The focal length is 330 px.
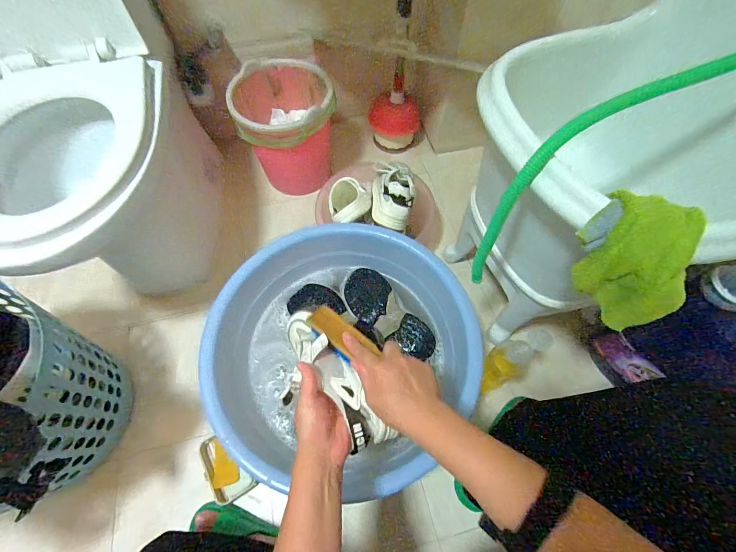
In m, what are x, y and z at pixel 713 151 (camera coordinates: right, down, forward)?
(0.548, -0.198, 0.524)

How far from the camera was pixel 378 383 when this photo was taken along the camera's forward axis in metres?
0.404

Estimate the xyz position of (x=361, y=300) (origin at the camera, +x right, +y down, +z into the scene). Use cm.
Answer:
(-1.4, 5.5, 75.3)

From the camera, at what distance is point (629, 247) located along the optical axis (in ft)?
1.136

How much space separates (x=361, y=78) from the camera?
3.205 ft

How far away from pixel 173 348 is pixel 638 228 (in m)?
0.920

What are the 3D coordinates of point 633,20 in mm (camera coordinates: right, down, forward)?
(399, -384, 495)

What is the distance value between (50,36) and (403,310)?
843 millimetres

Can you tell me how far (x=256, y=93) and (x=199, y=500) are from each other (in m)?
0.968

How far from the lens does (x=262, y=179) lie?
989 mm

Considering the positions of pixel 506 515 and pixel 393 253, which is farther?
pixel 393 253

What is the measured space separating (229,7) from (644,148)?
96.8cm

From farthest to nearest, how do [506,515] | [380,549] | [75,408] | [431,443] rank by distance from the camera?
[380,549]
[75,408]
[431,443]
[506,515]

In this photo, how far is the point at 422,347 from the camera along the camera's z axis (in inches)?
27.59

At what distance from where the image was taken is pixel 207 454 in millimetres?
682

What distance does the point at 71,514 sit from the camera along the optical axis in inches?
24.38

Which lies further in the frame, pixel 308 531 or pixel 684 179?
pixel 684 179

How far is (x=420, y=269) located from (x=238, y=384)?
42.8 cm

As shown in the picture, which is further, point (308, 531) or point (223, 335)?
point (223, 335)

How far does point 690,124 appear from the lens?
54.5 centimetres

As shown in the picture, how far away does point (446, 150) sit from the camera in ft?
3.550

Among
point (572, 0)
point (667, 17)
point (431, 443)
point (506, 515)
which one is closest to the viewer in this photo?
point (506, 515)

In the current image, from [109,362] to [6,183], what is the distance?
0.374 m
